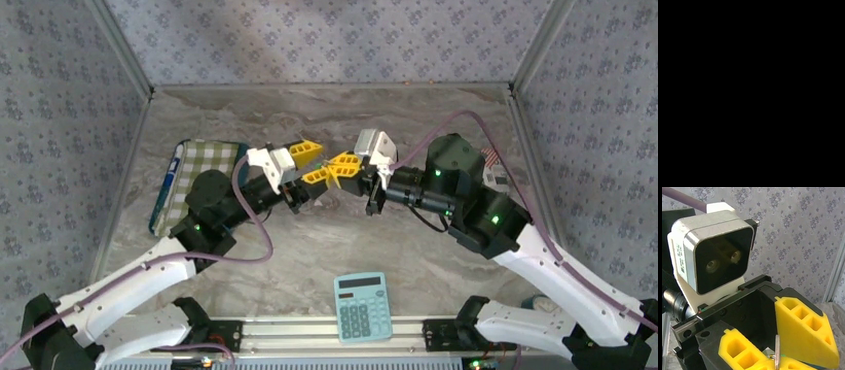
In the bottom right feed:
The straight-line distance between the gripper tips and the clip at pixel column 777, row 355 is 0.5 inches.
